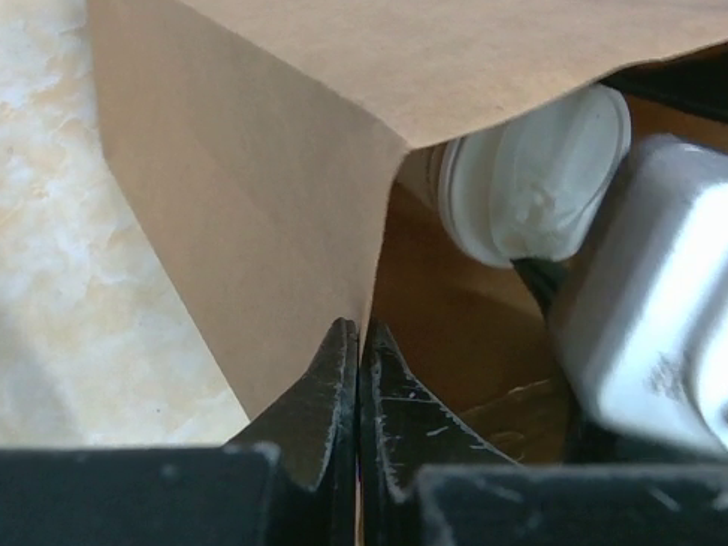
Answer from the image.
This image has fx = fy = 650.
Q: what depth is the spot at (17, 30) at
Measure in centimeters.
A: about 36.7 cm
Q: Find out if the spot at (69, 106) is farther than 63 cm from the camera
A: nope
Q: what depth is the spot at (701, 160) at
Measure in centimeters.
A: about 8.9 cm
